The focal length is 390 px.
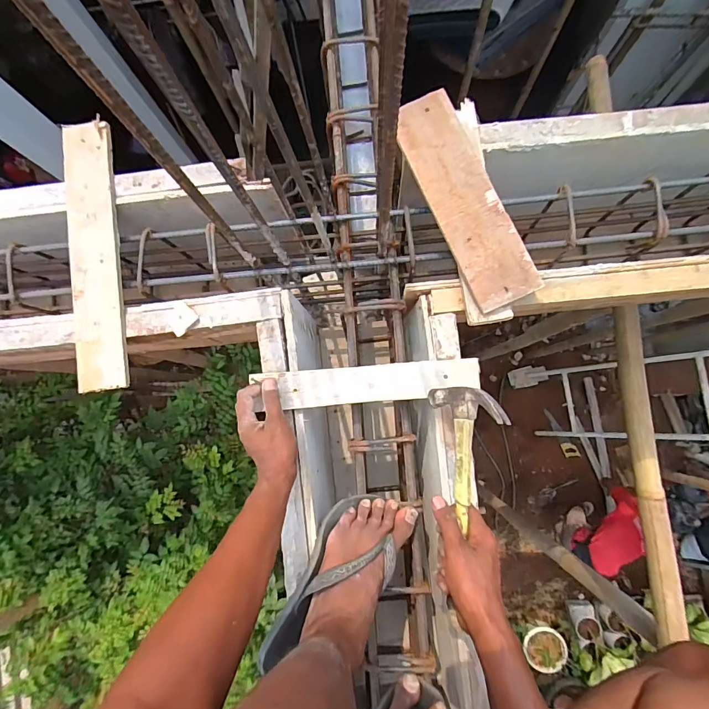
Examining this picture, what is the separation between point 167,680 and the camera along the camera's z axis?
29.6cm

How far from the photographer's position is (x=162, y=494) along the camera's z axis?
1703 millimetres

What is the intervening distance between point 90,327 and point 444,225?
0.57 m

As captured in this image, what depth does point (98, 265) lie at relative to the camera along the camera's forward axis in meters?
0.64

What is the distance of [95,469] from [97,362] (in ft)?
4.70

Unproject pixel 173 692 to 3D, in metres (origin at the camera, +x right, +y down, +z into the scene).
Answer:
(-0.134, 0.250, 0.291)

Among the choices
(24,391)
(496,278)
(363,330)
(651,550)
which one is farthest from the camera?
(24,391)

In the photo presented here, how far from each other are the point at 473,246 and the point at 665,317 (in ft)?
5.83

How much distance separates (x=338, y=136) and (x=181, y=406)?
68.05 inches

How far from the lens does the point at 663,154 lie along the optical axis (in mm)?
638

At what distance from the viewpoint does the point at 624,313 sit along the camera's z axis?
1.06 metres

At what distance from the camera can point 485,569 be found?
17.16 inches

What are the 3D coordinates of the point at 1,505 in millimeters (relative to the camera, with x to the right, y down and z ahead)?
(-1498, 640, 1674)

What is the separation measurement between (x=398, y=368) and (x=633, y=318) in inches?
31.81

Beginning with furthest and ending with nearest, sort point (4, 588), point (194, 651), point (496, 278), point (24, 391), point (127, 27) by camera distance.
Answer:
point (24, 391) > point (4, 588) > point (496, 278) > point (194, 651) > point (127, 27)

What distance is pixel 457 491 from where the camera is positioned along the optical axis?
0.50m

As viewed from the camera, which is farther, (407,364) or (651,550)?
(651,550)

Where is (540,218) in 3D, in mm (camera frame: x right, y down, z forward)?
(348, -254, 738)

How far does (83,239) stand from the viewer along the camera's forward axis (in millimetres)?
641

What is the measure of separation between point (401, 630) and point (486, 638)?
49.9 centimetres

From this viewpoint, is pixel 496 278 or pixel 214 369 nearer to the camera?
pixel 496 278

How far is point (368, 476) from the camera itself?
84.2cm

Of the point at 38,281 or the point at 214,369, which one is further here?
the point at 214,369
